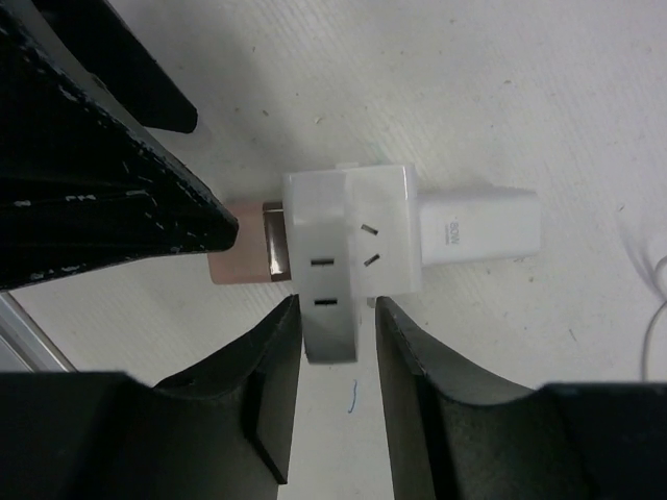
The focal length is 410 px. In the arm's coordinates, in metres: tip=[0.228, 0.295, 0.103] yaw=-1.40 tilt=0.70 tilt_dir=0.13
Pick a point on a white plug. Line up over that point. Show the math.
White plug: at (362, 233)
Going straight down, the gripper lands at: (338, 305)
Error right in the picture: about 0.010 m
Error up in the picture: about 0.023 m
Picture right, in the arm's axes = (cos(yaw), sin(yaw)) = (cos(-1.40), sin(-1.40)) = (0.170, -0.985)
Picture up, in the arm's axes = (-sin(yaw), cos(yaw)) = (0.985, 0.170)
Move = error right * picture right + error up * picture up = 0.010 * (0.170, -0.985) + 0.023 * (0.985, 0.170) = (0.024, -0.006) m
New position = tip + move = (0.228, 0.295) + (0.024, -0.006) = (0.252, 0.289) m
Length of the move = sqrt(0.024^2 + (-0.006)^2) = 0.025 m
Lined up before the move (within 0.02 m)? 0.025 >= 0.02, so no
